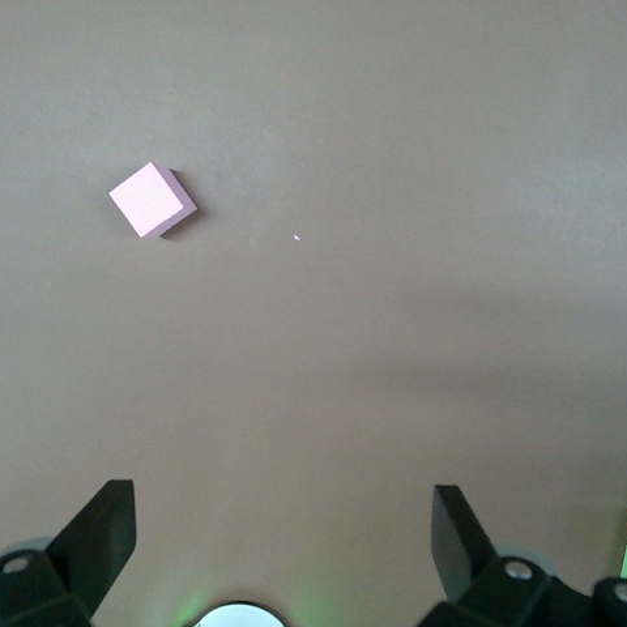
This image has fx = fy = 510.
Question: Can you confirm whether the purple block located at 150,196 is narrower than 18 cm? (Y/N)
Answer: Y

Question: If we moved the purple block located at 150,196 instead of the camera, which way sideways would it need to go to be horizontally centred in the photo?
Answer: Right

